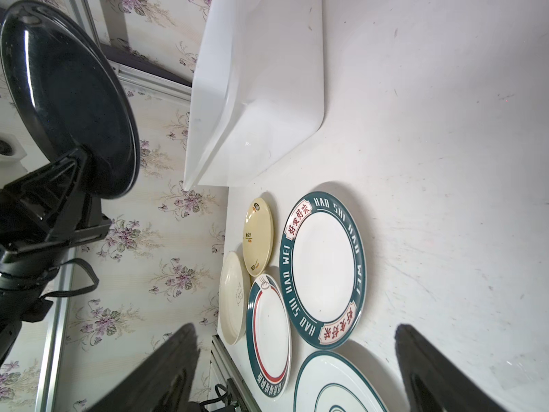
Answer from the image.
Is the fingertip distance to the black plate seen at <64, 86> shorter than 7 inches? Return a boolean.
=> False
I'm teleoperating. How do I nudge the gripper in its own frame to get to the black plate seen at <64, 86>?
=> Left: 8.6 inches, up: 3.3 inches and forward: 7.0 inches
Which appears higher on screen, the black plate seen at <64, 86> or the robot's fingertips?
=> The black plate seen at <64, 86>
